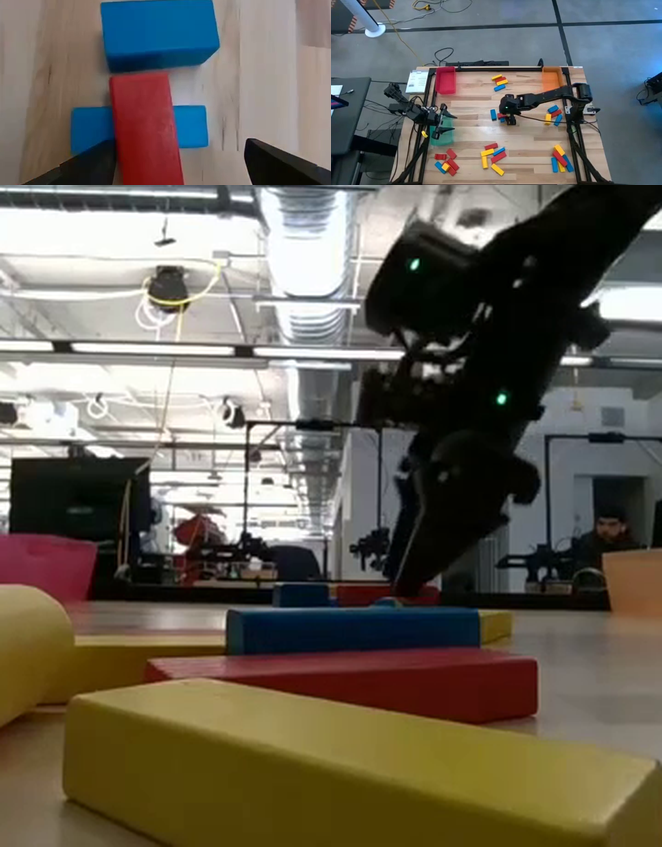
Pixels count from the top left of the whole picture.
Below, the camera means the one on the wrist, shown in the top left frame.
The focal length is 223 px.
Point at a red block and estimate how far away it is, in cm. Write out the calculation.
Location: (145, 134)
Edge pixels: (114, 138), (175, 130)
Apparent size = √((175 − 114)² + (138 − 130)²) = 62 px
Physical size ≈ 2.9 cm
Depth = focal length × physical size ÷ apparent size = 223 × 2.9 ÷ 62 = 10.4 cm
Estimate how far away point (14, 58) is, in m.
0.133
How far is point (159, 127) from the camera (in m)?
0.107
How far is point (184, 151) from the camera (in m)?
0.141
